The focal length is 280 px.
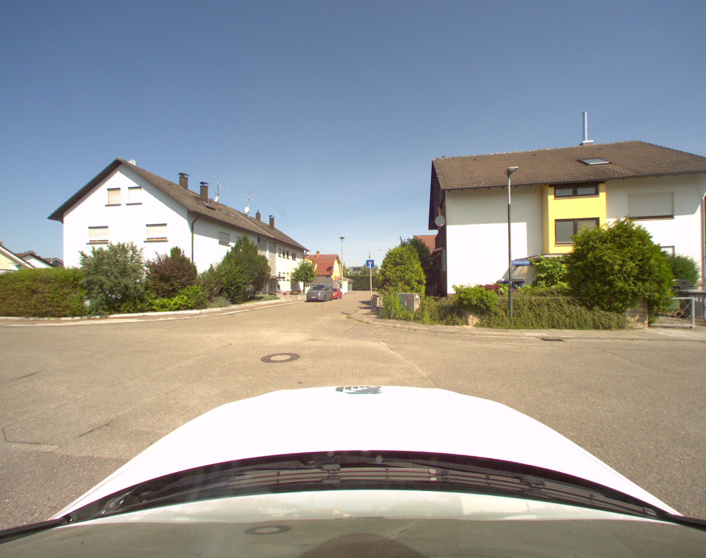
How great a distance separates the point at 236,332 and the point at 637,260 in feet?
41.2

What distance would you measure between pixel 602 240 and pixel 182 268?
19313 millimetres

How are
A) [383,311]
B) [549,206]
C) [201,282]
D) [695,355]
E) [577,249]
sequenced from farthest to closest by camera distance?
1. [201,282]
2. [549,206]
3. [383,311]
4. [577,249]
5. [695,355]

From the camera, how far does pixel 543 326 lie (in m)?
9.01

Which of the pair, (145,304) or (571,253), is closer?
(571,253)

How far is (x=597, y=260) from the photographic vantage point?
8788 mm

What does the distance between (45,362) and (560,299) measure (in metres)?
13.7

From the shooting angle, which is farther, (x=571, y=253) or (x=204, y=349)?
(x=571, y=253)

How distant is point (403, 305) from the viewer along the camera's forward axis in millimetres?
11966

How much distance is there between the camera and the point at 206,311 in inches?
648

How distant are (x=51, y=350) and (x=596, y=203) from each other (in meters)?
22.1

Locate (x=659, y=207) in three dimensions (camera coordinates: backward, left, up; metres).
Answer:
(-14.61, -15.98, 3.66)

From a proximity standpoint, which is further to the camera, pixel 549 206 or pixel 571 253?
pixel 549 206

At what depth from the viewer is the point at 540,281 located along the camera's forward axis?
522 inches

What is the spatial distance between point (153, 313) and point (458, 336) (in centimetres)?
1506

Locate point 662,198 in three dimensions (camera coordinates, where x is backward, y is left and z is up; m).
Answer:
(-14.58, -16.10, 4.14)

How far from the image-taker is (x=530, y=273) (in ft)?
51.7

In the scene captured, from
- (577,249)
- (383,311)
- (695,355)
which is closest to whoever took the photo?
(695,355)

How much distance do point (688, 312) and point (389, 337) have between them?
1143cm

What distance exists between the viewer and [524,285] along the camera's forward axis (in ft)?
42.5

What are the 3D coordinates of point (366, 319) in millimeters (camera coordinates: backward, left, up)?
(-12668, -591, -1784)

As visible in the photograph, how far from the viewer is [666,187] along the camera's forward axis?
14.5m

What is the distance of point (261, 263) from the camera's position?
21.9m
